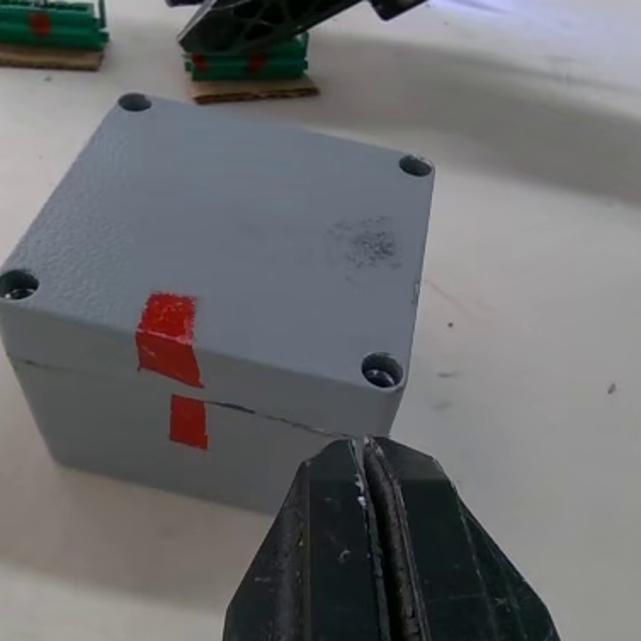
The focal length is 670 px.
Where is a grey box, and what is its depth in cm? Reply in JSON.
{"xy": [203, 301], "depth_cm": 11.8}
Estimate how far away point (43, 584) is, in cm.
14.4
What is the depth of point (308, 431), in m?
0.126
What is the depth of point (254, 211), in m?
0.135
